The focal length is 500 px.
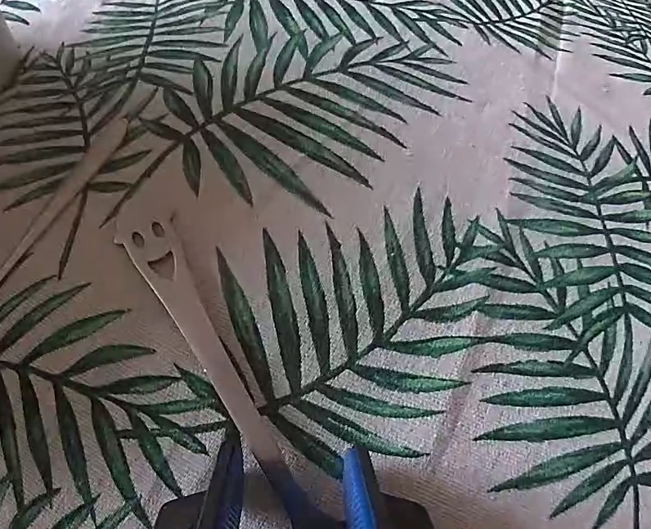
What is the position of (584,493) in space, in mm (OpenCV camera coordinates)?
(78, 64, 123)

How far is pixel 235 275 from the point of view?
0.488ft

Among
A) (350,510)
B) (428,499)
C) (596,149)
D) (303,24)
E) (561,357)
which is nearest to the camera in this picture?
(350,510)

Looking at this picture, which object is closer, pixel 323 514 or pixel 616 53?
pixel 323 514

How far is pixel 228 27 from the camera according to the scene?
206 mm

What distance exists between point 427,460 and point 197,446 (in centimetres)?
6.2

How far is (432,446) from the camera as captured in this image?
128 mm

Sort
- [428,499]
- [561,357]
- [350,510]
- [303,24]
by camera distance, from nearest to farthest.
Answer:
[350,510] < [428,499] < [561,357] < [303,24]

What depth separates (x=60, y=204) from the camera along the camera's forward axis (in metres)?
0.158

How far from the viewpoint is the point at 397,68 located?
0.197 m

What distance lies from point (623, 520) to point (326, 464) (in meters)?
0.095

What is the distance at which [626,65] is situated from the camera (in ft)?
0.735

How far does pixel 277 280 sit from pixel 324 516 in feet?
0.225

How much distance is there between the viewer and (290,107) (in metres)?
0.183

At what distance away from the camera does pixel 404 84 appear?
19.3 cm

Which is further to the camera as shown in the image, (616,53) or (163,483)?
(616,53)

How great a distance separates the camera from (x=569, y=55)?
21.9cm

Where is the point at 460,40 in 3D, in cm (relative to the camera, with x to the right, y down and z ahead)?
(6.3, -10.5, 21.2)

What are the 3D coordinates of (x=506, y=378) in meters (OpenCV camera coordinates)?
(0.054, 0.032, 0.139)

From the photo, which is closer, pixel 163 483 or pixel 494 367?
pixel 163 483

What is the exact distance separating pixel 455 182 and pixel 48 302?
14.1 cm

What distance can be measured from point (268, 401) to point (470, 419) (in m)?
0.057

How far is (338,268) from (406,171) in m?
0.046
